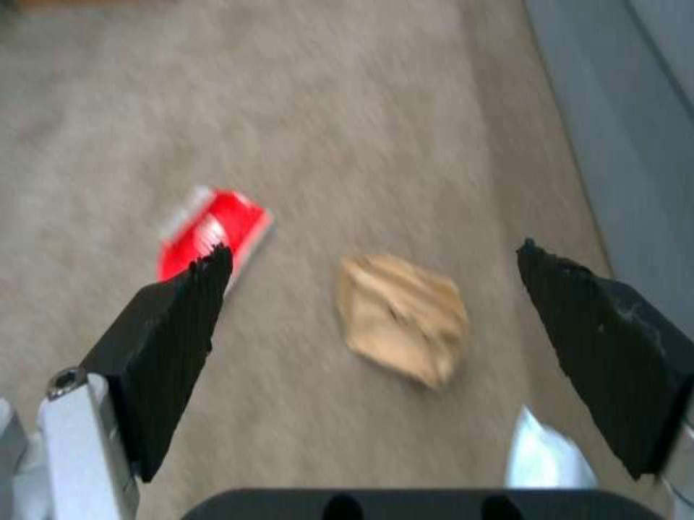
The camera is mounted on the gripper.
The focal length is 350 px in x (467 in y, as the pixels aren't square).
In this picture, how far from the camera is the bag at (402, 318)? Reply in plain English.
It's 0.399 m away.
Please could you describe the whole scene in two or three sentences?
The view looks down at a beige carpet, with the dark jaws of a gripper reaching in from the left and right. Between and beyond them lie a crumpled brown item and a shiny red and white one, with a pale bluish-white item near the bottom. A grey-blue surface runs along the upper right side, and the image is somewhat blurry.
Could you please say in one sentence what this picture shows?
A gripper with two dark jaws is held above a beige carpet where a crumpled brown item, a red and white packet-like item and a pale item are lying.
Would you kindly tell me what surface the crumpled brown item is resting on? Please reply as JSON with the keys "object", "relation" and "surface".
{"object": "crumpled brown item", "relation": "on", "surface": "beige carpet"}
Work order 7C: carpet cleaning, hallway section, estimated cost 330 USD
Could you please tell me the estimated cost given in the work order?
330 USD
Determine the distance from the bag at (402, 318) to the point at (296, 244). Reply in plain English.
roughly 0.186 m
